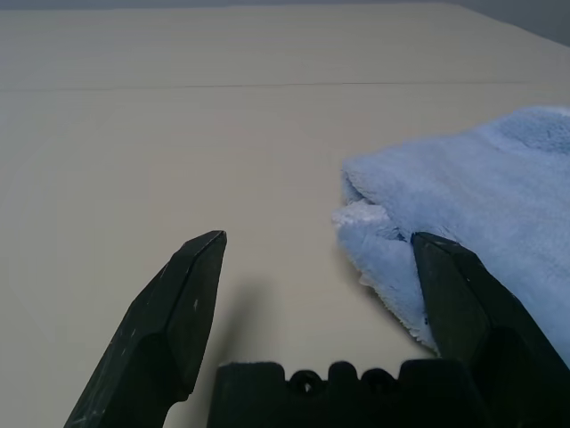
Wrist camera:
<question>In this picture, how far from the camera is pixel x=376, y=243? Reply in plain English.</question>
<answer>The distance from the camera to pixel x=376, y=243 is 5.4 in.</answer>
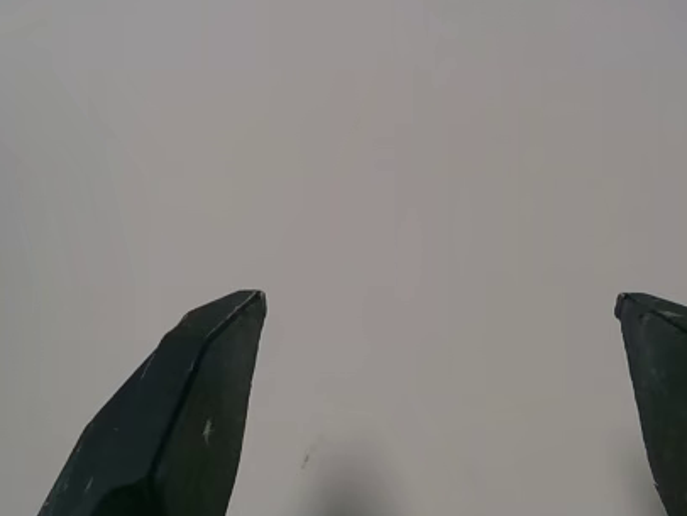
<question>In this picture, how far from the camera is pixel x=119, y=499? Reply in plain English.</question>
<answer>The distance from the camera to pixel x=119, y=499 is 3.0 in.</answer>
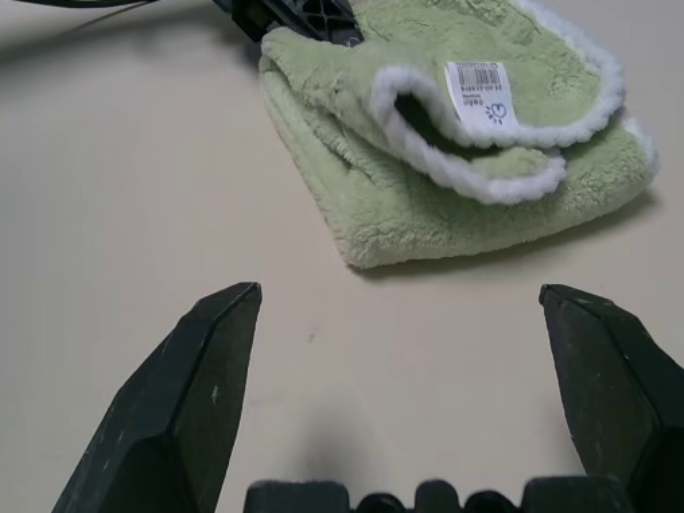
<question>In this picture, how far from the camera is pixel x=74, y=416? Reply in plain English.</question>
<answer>The distance from the camera to pixel x=74, y=416 is 6.1 in.</answer>
